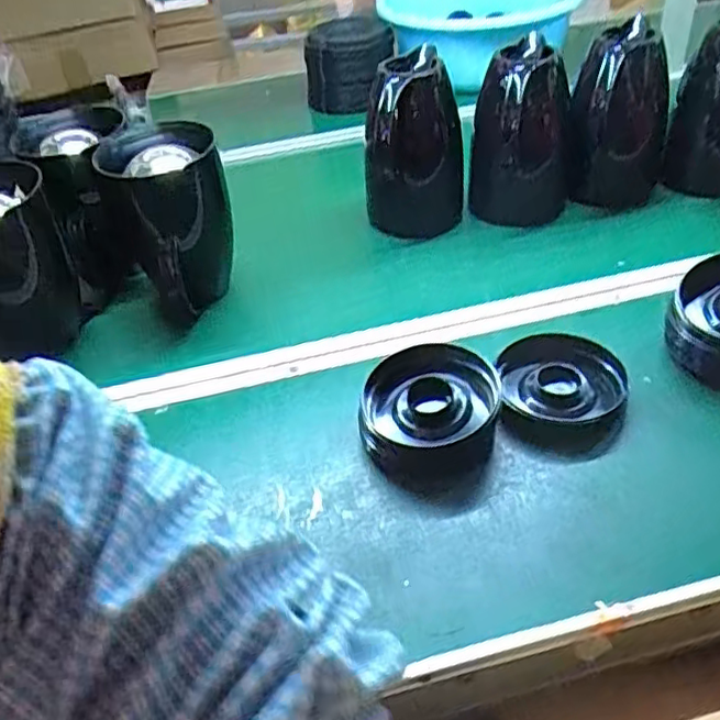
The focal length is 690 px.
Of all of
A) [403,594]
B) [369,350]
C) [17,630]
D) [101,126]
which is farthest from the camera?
[101,126]

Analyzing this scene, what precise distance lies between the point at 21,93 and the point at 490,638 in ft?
5.620

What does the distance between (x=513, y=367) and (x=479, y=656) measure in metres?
0.288

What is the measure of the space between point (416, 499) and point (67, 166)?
1.614 feet

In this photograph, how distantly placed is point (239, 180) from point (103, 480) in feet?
3.033

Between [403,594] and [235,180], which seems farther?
[235,180]

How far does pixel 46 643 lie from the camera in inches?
8.94

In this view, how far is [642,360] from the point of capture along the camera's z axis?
0.691 m

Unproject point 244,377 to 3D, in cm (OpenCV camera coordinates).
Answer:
(-12.2, 1.9, 73.0)

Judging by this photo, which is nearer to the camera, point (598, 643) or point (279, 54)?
point (598, 643)

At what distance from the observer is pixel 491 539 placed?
0.558 meters

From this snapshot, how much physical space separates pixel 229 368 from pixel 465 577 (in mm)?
339

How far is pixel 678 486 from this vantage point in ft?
1.943

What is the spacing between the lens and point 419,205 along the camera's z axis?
0.992m

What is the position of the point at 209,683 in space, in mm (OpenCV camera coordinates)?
(-48, 102, 218)

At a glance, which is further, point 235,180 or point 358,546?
point 235,180

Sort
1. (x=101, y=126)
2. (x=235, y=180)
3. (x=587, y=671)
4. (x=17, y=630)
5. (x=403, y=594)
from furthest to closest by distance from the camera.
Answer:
(x=235, y=180), (x=101, y=126), (x=587, y=671), (x=403, y=594), (x=17, y=630)

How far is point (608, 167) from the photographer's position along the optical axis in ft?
3.074

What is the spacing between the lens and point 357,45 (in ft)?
4.130

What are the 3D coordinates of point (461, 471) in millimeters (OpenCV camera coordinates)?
(89, 97, 608)

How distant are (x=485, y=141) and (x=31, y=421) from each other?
757 mm

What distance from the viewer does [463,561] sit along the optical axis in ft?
1.788

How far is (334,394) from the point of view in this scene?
2.275 ft
